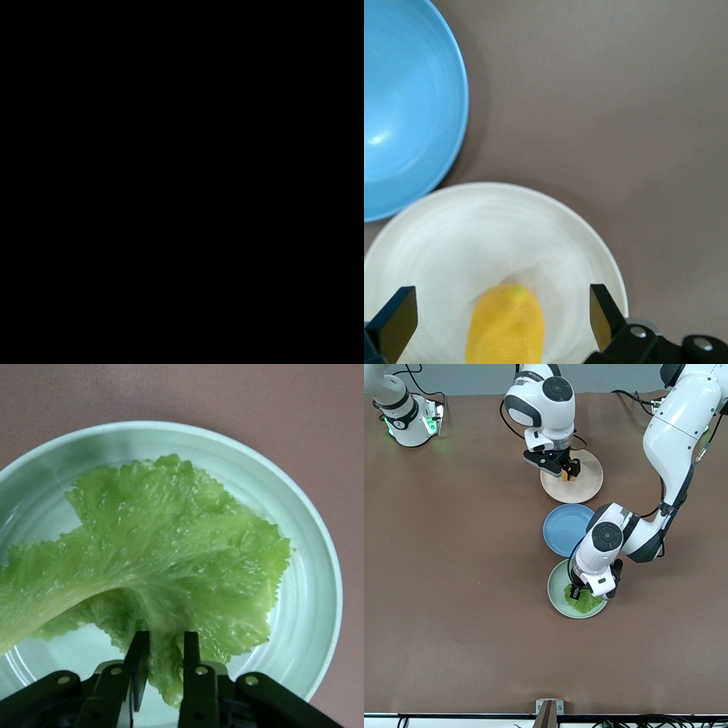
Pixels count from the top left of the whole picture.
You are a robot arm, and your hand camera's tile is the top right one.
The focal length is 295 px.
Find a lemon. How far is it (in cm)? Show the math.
Pixel: (506, 329)
Opposite edges: (470, 323), (544, 323)
Apparent span = 544 - 470 = 74 px
Physical span ≈ 5.5 cm
Depth = focal length · physical span / apparent span = 295 · 5.5 / 74 = 21.9 cm
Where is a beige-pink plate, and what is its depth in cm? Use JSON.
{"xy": [468, 227], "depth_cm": 24.0}
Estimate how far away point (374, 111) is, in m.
0.236
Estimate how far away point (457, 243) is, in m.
0.243
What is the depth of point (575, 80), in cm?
24.0
